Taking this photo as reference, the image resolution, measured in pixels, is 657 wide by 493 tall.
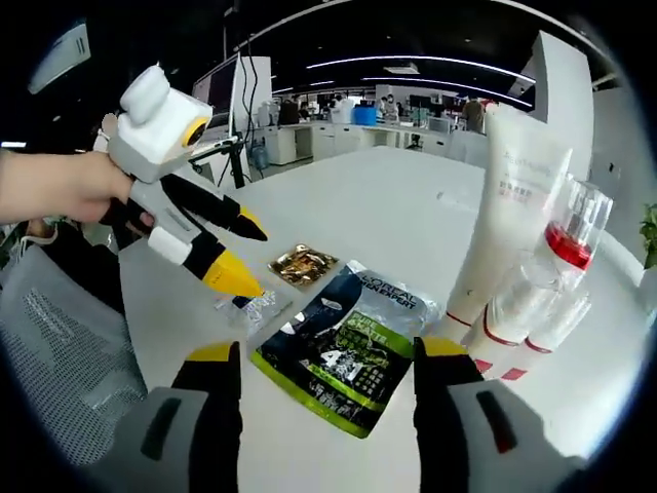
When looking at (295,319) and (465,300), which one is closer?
(465,300)

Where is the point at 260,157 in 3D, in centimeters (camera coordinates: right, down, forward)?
(-112.2, -147.5, 330.2)

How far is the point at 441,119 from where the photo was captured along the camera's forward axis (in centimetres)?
257.4

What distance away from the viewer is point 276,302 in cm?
21.4

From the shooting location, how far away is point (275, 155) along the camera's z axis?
10.990 ft

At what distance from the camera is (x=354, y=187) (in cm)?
48.1

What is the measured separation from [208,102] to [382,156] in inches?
26.07

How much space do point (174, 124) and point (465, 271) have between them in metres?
0.221

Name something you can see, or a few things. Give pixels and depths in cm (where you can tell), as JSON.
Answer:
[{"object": "grey mesh chair", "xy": [51, 350]}, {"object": "gold foil sachet", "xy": [303, 264], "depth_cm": 26.4}, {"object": "small clear sachet", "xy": [252, 306]}, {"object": "tall white tube", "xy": [509, 204], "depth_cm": 8.9}]

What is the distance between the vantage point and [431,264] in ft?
0.827

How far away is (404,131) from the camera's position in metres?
2.059

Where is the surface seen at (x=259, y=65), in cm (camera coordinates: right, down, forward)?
(-138.0, -366.8, 308.9)

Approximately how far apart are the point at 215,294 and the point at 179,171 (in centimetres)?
14.3

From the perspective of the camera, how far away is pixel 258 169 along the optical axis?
10.882 ft

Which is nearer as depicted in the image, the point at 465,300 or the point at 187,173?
the point at 465,300

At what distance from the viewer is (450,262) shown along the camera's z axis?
25.3 cm

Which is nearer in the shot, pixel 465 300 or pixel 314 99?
pixel 465 300

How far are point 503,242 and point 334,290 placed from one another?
164 mm
